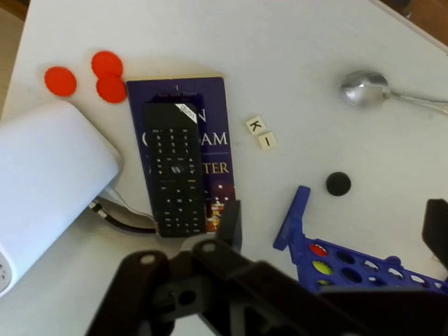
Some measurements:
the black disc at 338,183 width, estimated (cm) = 3
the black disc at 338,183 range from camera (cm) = 44
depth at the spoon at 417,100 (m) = 0.40
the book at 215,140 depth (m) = 0.39
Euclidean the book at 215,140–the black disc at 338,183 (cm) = 17
